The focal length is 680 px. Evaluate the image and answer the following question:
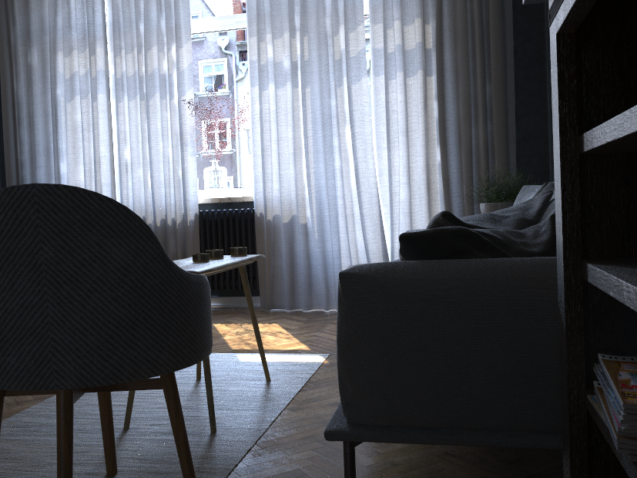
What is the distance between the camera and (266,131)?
15.9ft

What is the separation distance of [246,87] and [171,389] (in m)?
3.93

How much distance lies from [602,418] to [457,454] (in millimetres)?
955

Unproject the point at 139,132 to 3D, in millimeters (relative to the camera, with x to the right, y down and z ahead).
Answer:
(-1350, -800, 5104)

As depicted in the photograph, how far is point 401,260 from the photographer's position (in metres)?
1.73

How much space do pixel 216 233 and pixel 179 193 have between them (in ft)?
1.31

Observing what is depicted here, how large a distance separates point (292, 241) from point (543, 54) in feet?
7.03

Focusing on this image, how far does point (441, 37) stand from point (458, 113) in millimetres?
520

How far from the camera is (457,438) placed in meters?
1.52

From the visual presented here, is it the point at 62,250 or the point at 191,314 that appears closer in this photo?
the point at 62,250

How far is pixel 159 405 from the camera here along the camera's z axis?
2605 mm

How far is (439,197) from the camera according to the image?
464 cm

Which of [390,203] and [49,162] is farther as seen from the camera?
[49,162]

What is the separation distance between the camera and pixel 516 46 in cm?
469

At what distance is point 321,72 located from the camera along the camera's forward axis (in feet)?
15.6

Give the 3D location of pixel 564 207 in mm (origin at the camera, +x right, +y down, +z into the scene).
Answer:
(459, -60, 1294)

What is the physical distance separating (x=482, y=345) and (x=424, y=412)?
201 millimetres

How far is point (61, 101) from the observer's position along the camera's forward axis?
17.2 feet

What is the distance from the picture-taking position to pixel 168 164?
16.5ft

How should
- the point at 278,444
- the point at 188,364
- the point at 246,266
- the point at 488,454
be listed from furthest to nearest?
the point at 246,266 → the point at 278,444 → the point at 488,454 → the point at 188,364

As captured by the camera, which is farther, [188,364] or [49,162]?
[49,162]

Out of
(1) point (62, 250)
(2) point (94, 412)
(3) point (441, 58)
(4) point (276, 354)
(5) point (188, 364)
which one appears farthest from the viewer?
(3) point (441, 58)

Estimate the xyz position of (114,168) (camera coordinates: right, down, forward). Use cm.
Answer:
(-155, -53, 512)
